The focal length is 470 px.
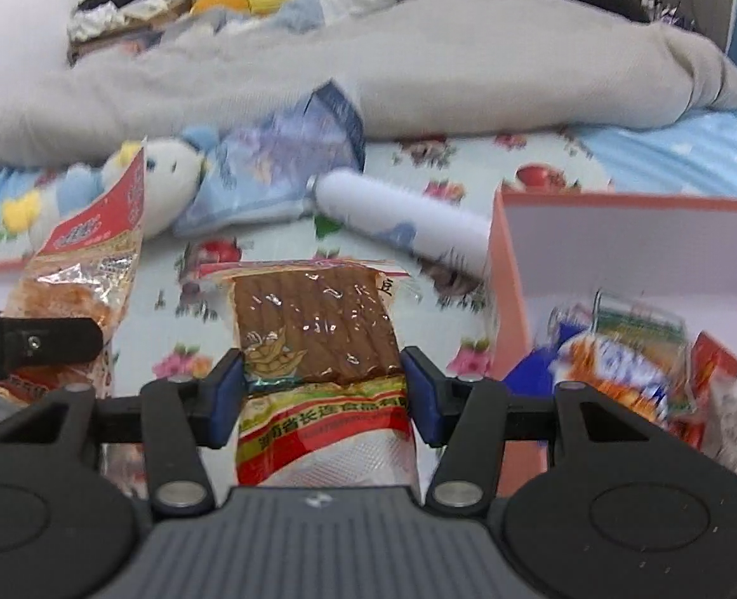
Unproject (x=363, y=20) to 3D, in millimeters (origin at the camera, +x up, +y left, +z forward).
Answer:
(572, 0, 853)

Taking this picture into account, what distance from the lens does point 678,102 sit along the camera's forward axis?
66.7 cm

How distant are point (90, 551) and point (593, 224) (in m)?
0.410

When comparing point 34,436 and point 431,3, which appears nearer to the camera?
point 34,436

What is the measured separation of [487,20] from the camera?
74.1cm

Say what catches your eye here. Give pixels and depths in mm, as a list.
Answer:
- bed (441, 164): 609 mm
- brown tofu packet (314, 329): 140 mm

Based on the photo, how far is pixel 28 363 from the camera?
11.8cm

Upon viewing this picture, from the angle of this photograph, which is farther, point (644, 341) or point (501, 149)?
point (501, 149)

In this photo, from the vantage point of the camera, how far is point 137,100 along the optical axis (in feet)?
2.150

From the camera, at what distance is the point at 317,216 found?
21.34 inches

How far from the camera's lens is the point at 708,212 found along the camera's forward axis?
350 millimetres

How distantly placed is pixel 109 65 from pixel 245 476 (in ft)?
2.903

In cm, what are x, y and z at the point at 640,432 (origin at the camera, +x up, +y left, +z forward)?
(-2.5, -4.9, 7.2)

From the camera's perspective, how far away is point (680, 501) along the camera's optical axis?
0.052 metres

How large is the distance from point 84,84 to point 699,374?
975 millimetres

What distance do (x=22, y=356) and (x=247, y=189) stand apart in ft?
1.416

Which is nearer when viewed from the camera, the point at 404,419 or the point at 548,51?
the point at 404,419

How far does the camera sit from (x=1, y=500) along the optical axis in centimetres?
4.5
